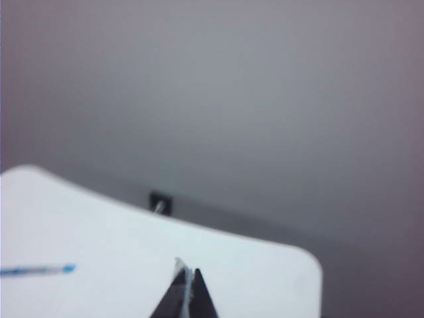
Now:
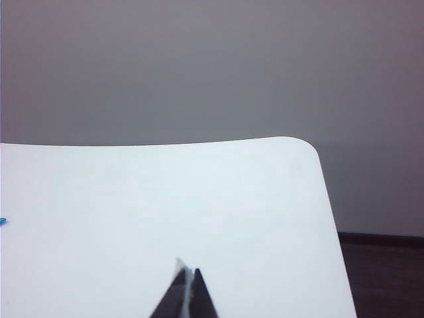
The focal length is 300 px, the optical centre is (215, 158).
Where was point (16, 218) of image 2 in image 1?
[89, 268]
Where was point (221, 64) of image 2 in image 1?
[267, 157]
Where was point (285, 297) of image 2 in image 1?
out of view
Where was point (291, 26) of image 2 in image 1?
[332, 146]
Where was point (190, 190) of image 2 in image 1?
[220, 281]
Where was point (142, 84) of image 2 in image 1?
[197, 153]
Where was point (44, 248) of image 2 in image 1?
[107, 301]
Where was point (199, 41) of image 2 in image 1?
[253, 136]
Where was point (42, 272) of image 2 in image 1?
out of view
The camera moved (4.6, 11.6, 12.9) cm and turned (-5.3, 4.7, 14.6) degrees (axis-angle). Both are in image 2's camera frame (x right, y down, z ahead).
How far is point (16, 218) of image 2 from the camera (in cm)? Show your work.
Match in image 1: (89, 268)
Lens distortion: small
Corrected for the turn = (89, 268) rotated by (5.3, -4.7, -14.6) degrees = (93, 272)
Parallax in x = 93 − 16 = 77 px
Pixels from centre = 93 − 215 = -122 px
Depth = (focal length × move right − pixels from centre × move ahead) ÷ parallax = (300 × 4.6 − (-122) × 12.9) ÷ 77 = (1380 − (-1573.8)) ÷ 77 = 2953.8 ÷ 77 = 38.4 cm
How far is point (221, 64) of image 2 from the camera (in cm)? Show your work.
Match in image 1: (267, 157)
Lens distortion: small
Corrected for the turn = (267, 157) rotated by (5.3, -4.7, -14.6) degrees = (237, 120)
Parallax in y = 120 − 64 = 56 px
Pixels from centre = 120 − 158 = -38 px
Depth = (focal length × move down − pixels from centre × move ahead) ÷ parallax = (300 × 11.6 − (-38) × 12.9) ÷ 56 = (3480 − (-490.2)) ÷ 56 = 3970.2 ÷ 56 = 70.9 cm
